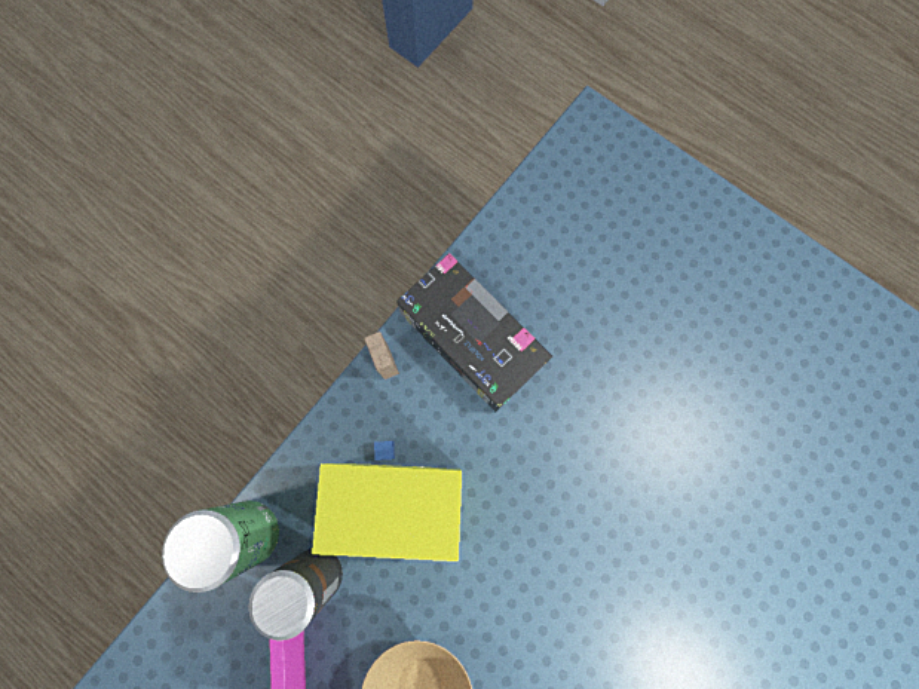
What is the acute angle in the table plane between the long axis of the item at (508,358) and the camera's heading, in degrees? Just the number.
47
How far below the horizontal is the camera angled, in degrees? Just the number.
79
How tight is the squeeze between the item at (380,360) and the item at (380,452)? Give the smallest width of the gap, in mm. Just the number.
67
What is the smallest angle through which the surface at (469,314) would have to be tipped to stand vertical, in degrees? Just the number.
90
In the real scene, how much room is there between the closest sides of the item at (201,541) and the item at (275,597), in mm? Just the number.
25
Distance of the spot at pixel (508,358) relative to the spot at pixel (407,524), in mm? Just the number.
187
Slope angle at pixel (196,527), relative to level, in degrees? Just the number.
0
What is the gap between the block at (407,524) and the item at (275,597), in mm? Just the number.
11
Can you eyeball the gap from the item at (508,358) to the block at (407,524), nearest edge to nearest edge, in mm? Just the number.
71
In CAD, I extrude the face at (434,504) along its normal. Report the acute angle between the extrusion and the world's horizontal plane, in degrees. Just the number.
90
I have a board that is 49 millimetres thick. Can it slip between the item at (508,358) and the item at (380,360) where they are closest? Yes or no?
no
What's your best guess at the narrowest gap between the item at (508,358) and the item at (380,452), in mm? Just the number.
101
